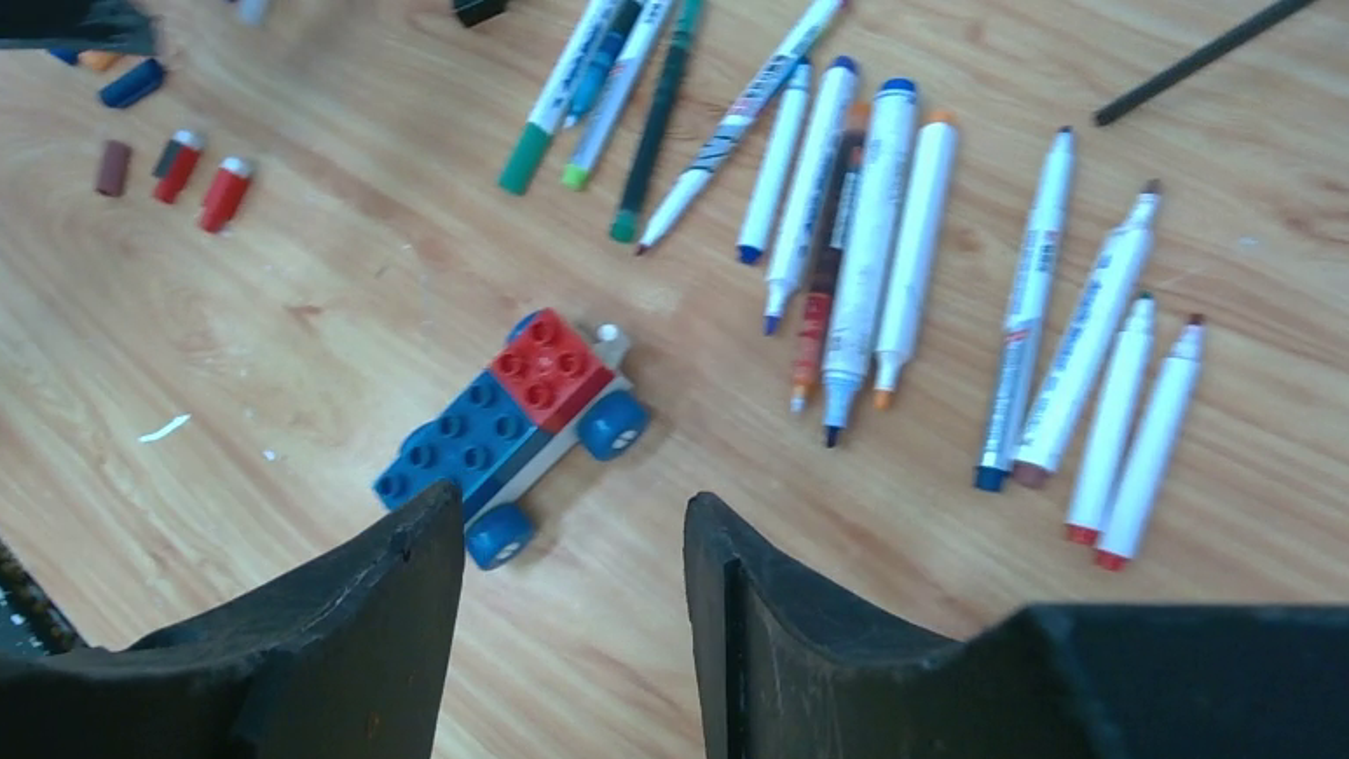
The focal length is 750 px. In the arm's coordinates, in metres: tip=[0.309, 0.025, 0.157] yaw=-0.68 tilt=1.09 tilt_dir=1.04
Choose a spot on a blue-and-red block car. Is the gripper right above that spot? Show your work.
Blue-and-red block car: pixel (550, 400)
Going straight down, the gripper lands at: (697, 532)
Error right in the picture ≈ -0.042 m
Error up in the picture ≈ 0.044 m
Picture right, in the arm's axes = (cos(yaw), sin(yaw)) = (cos(-0.68), sin(-0.68)) = (0.778, -0.629)
Picture up, in the arm's axes = (-sin(yaw), cos(yaw)) = (0.629, 0.778)
Move = error right * picture right + error up * picture up = -0.042 * (0.778, -0.629) + 0.044 * (0.629, 0.778) = (-0.005, 0.061) m
Goal = tip + move = (0.309, 0.025) + (-0.005, 0.061) = (0.304, 0.086) m
Distance to move = sqrt((-0.005)^2 + 0.061^2) = 0.061 m
Lined up (within 0.02 m)? 0.061 >= 0.02, so no
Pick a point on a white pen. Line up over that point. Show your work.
White pen: pixel (934, 149)
Going straight down, the gripper lands at: (697, 532)
Error right in the picture ≈ 0.093 m
Error up in the picture ≈ 0.135 m
Picture right, in the arm's axes = (cos(yaw), sin(yaw)) = (cos(-0.68), sin(-0.68)) = (0.778, -0.629)
Picture up, in the arm's axes = (-sin(yaw), cos(yaw)) = (0.629, 0.778)
Move = error right * picture right + error up * picture up = 0.093 * (0.778, -0.629) + 0.135 * (0.629, 0.778) = (0.157, 0.047) m
Goal = tip + move = (0.309, 0.025) + (0.157, 0.047) = (0.466, 0.072) m
Distance to move = sqrt(0.157^2 + 0.047^2) = 0.164 m
Lined up to begin with (within 0.02 m)? 0.164 >= 0.02, so no
